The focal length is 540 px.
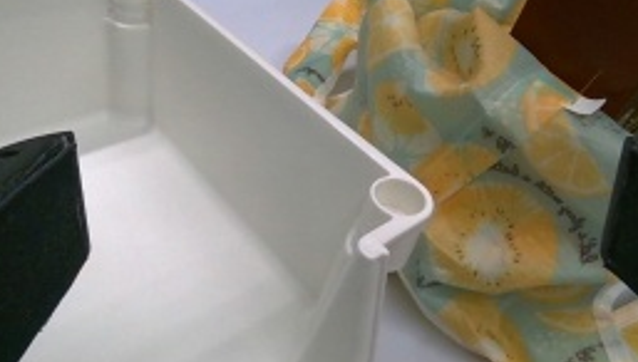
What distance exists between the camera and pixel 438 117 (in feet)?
0.674

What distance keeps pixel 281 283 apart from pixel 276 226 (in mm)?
24

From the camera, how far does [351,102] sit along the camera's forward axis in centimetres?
27.1

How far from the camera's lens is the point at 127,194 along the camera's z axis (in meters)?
0.253

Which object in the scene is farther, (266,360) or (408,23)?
(408,23)

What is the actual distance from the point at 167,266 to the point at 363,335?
0.333ft

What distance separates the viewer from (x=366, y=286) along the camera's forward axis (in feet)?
0.500

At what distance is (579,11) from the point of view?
18.4 cm

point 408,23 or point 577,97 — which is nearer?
point 577,97

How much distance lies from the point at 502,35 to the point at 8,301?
186 millimetres

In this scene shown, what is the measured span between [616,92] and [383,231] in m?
0.103

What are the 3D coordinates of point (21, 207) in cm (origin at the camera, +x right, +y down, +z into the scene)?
(-4.1, 0.4, 7.3)

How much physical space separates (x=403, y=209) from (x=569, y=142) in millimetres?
65

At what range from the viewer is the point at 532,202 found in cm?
19.4

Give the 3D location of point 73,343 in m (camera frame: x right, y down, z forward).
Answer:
(-0.090, 0.059, 0.197)

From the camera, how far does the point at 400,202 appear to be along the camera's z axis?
0.535 ft

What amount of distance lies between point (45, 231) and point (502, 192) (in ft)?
0.529

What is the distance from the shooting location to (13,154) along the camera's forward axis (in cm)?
8.2

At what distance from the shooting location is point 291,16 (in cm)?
41.6

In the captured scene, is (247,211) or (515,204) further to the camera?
(247,211)

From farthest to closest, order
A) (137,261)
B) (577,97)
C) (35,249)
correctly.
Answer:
(137,261) → (577,97) → (35,249)

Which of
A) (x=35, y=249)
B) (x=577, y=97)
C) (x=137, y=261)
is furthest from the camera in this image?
(x=137, y=261)

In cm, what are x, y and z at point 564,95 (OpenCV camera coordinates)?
(8.4, -2.9, 18.3)
